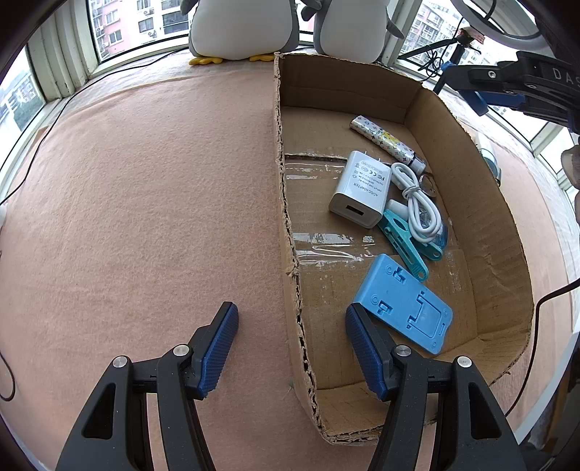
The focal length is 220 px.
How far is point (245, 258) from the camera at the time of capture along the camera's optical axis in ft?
0.442

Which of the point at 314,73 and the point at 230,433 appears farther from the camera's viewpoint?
the point at 314,73

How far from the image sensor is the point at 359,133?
0.187m

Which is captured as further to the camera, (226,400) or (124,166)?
(124,166)

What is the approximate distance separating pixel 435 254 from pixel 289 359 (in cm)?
12.0

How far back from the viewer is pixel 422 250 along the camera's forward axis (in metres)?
0.137

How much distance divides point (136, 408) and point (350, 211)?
6.00 inches

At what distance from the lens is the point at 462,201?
0.501 feet

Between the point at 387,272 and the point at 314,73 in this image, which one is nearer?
the point at 387,272

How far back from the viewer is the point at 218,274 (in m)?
0.129

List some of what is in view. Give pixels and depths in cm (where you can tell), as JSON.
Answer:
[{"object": "blue phone stand", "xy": [405, 302], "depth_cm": 12.2}, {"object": "cardboard box", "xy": [286, 202]}]

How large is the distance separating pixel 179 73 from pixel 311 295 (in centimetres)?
34.6

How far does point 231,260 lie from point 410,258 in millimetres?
114

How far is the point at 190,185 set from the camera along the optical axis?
0.490 feet

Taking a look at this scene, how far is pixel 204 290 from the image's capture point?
4.88 inches

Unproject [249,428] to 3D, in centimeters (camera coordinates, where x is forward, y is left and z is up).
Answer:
(9.6, 2.4, -10.5)

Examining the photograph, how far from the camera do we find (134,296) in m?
0.115

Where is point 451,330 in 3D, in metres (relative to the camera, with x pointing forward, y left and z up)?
(0.126, -0.118, -0.062)
